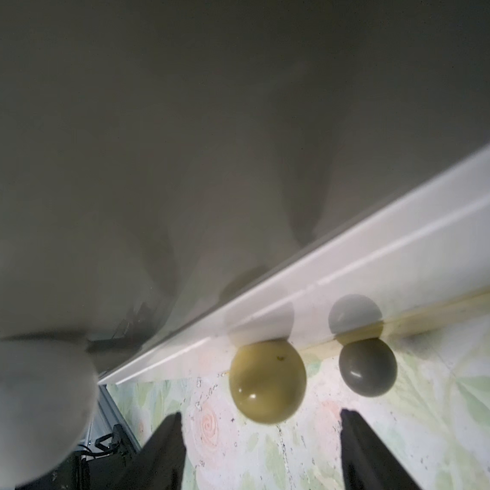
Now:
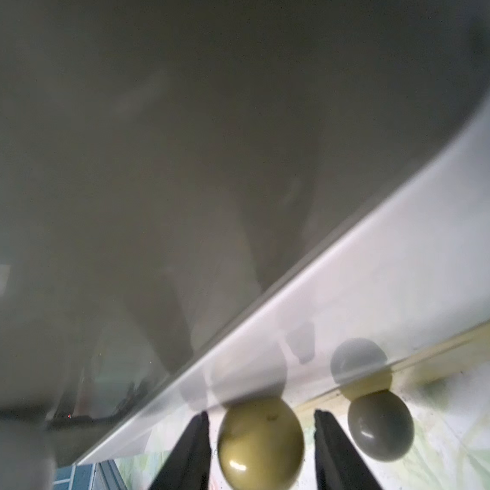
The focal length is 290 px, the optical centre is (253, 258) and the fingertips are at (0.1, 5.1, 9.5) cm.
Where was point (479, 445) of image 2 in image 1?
[467, 374]
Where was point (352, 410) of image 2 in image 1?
[343, 353]
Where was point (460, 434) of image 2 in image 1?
[451, 365]
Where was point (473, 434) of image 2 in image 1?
[463, 365]
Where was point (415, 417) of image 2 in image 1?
[400, 360]
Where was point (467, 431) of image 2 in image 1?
[458, 362]
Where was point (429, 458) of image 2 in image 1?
[420, 386]
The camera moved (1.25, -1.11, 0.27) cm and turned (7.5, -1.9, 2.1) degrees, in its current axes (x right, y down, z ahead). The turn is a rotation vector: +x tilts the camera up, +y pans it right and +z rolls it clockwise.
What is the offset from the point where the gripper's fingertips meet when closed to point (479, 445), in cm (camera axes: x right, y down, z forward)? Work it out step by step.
Same point in image 1: (467, 374)
Lens distortion: small
Without the rotation = (467, 374) rotated by (-7.5, 1.9, -2.1) degrees = (502, 416)
Disparity in y = 416 − 445 = -29 px
Pixels from centre = 416 − 258 = 158 px
Depth = (focal length × move down − pixels from centre × move ahead) ÷ disparity = (290 × (-1.11) − 158 × 0.27) ÷ (-29) = (-321.9 − 42.66) ÷ (-29) = -364.56 ÷ (-29) = 12.6 cm
Right of the camera ≈ 9.8 cm
Down from the camera ≈ 7.6 cm
From the fingertips = (right, down, depth) − fingertips = (9.8, 7.6, 12.6) − (0.1, 5.1, 9.5) = (9.7, 2.5, 3.1) cm
Between the fingers? no
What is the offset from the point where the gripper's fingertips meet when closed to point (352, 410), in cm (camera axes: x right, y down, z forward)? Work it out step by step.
Same point in image 1: (343, 353)
Lens distortion: small, but non-square pixels can throw off triangulation
Depth ≈ 12.9 cm
Right of the camera ≈ 4.4 cm
Down from the camera ≈ 6.3 cm
From the fingertips = (right, down, depth) − fingertips = (4.4, 6.3, 12.9) − (0.1, 5.1, 9.5) = (4.3, 1.2, 3.4) cm
Between the fingers? no
